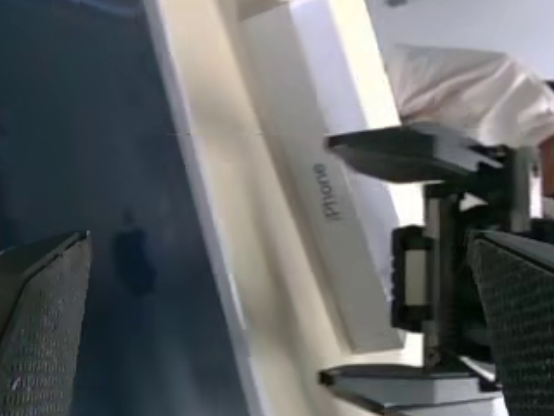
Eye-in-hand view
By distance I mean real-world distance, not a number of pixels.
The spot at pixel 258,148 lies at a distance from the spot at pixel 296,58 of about six centimetres.
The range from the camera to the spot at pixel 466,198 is twenty-five centimetres.
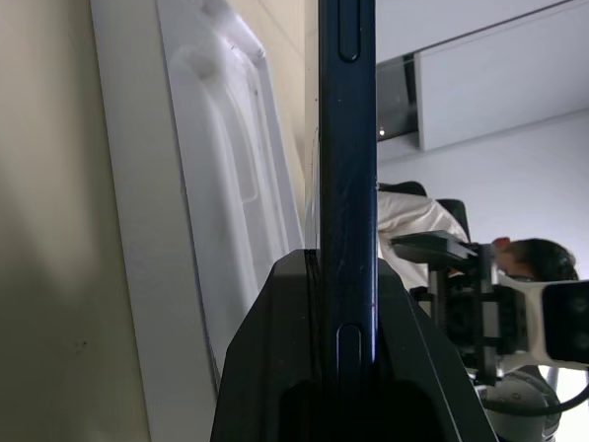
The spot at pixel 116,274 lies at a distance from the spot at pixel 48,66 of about seven centimetres.
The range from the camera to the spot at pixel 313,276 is eight centimetres.
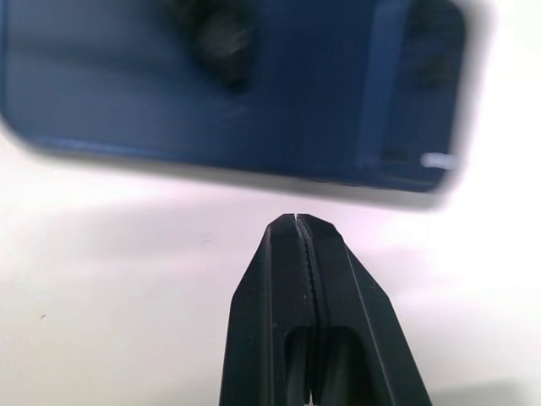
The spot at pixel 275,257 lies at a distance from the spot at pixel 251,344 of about two centimetres.
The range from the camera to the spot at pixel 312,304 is six centimetres.
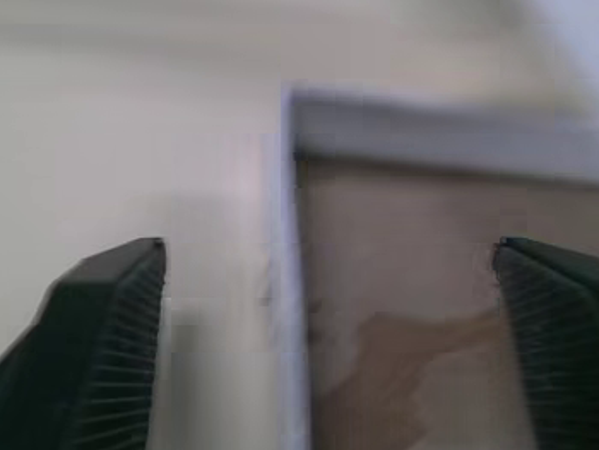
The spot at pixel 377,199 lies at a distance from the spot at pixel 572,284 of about five centimetres.
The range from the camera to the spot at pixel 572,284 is eight centimetres.
